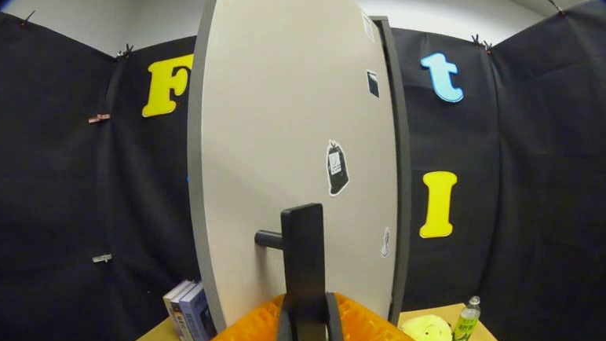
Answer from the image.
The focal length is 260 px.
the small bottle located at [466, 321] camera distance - 41.2cm
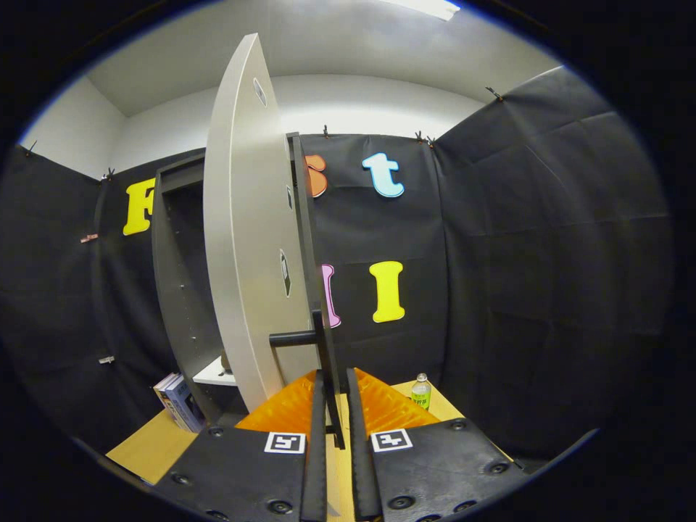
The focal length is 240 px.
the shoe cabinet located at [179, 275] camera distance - 47.0cm
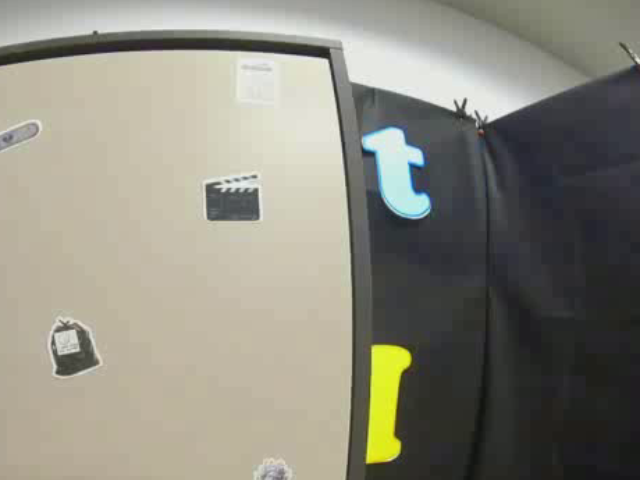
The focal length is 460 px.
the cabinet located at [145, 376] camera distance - 31.1cm
